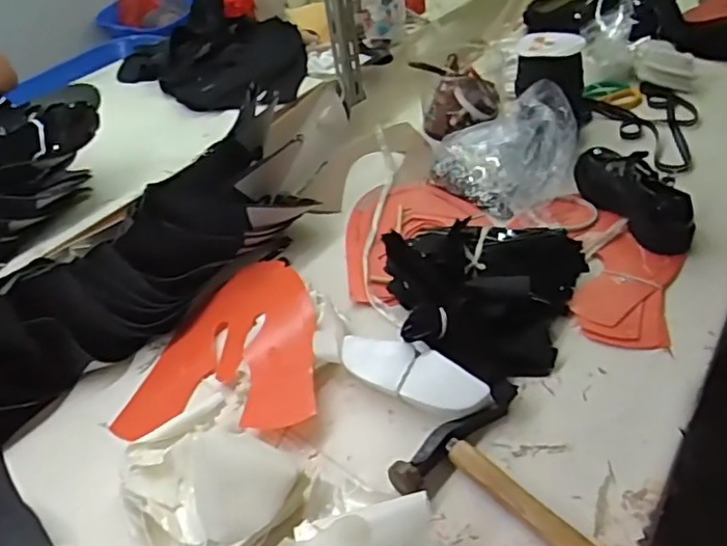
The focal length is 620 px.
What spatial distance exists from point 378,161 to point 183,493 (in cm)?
62.3

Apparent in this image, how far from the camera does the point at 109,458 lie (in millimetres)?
642

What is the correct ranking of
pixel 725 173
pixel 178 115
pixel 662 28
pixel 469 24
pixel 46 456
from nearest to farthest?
pixel 46 456 < pixel 725 173 < pixel 178 115 < pixel 662 28 < pixel 469 24

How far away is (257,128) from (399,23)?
424 millimetres

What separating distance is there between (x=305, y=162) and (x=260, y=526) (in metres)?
0.675

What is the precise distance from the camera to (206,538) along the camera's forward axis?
541 millimetres

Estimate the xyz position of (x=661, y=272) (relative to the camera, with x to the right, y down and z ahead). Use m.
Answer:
(0.352, -0.001, 0.735)

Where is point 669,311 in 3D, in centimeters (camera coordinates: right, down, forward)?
(34.2, 4.3, 69.8)

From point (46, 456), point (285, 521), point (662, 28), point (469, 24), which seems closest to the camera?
point (285, 521)

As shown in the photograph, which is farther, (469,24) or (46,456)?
(469,24)

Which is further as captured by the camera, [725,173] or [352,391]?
[725,173]

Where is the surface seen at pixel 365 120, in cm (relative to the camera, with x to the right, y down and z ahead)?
(0.3, -28.7, 115.1)

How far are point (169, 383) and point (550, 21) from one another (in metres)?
1.094

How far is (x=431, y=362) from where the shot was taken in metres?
0.650

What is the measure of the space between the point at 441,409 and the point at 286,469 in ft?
0.537

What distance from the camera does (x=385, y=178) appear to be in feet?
3.192

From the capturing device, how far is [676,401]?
608mm

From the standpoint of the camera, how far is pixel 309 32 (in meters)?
1.185

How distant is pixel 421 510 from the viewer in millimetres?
500

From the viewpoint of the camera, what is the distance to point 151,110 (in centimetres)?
107.2

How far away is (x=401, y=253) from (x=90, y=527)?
415 millimetres

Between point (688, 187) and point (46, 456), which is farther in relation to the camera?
point (688, 187)

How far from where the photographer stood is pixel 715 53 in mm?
1148
